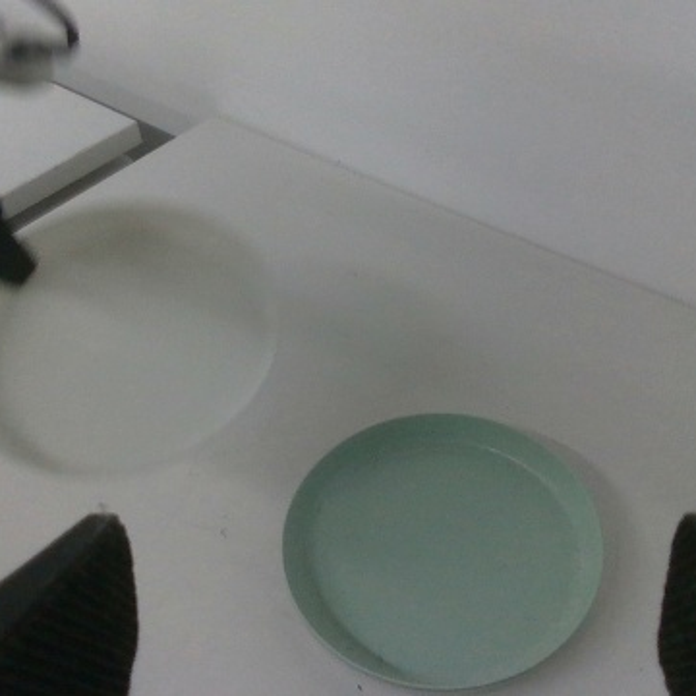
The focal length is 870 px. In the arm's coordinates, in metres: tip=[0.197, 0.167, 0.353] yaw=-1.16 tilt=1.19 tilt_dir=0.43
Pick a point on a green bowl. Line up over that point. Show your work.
Green bowl: at (441, 544)
Going straight down, the gripper lands: below the image
Error right in the image ≈ 0.026 m
Error up in the image ≈ 0.247 m
Image right, in the arm's axes = (cos(yaw), sin(yaw)) = (cos(-1.16), sin(-1.16)) = (0.399, -0.917)
Image up, in the arm's axes = (-sin(yaw), cos(yaw)) = (0.917, 0.399)
Move = error right * image right + error up * image up = 0.026 * (0.399, -0.917) + 0.247 * (0.917, 0.399) = (0.237, 0.075) m
New position = tip + move = (0.197, 0.167) + (0.237, 0.075) = (0.434, 0.242) m
Distance to move = sqrt(0.237^2 + 0.075^2) = 0.249 m
Lined up before the move (within 0.02 m)? 0.249 >= 0.02, so no
